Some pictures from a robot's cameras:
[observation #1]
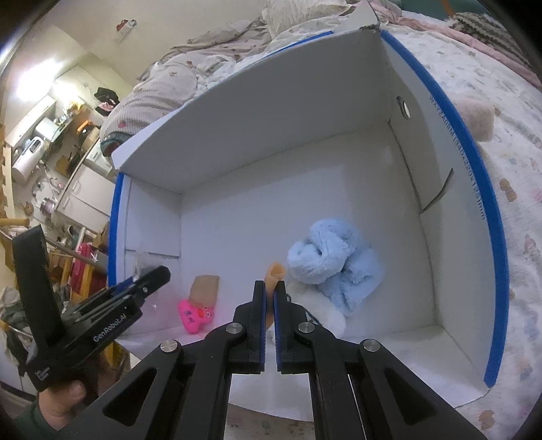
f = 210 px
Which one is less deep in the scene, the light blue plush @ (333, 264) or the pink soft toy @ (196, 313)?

Measured from the camera, the closer of the light blue plush @ (333, 264) and the pink soft toy @ (196, 313) is the light blue plush.

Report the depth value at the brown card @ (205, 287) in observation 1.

The distance between the lens and the brown card @ (205, 287) in observation 1 is 24.4 centimetres.

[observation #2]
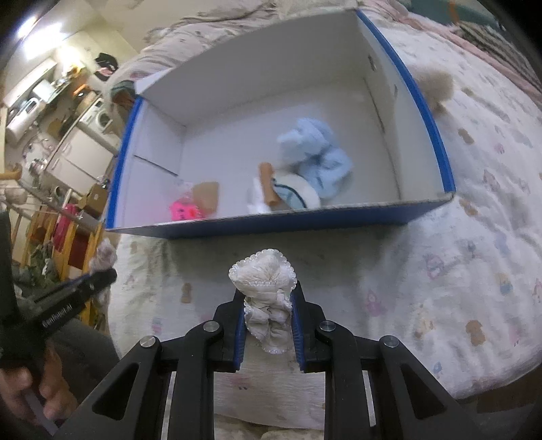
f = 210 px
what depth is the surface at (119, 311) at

The surface at (119, 311) lies at roughly 29.8 centimetres from the camera.

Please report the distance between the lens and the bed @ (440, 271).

The bed @ (440, 271) sits 15.7 centimetres from the camera.

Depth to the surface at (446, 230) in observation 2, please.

In camera coordinates, the surface at (446, 230) in observation 2 has a depth of 16.6 centimetres.

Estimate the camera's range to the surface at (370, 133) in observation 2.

Measured from the camera, the surface at (370, 133) in observation 2 is 22.0 centimetres away.

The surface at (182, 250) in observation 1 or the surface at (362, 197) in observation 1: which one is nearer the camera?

Weighing the surface at (182, 250) in observation 1 against the surface at (362, 197) in observation 1 for camera distance, the nearer is the surface at (362, 197) in observation 1.

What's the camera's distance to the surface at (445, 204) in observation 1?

Measured from the camera, the surface at (445, 204) in observation 1 is 10.2 centimetres away.

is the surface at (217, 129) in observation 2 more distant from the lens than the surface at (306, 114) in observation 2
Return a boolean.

true

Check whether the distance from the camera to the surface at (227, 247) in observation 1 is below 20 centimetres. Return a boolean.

false

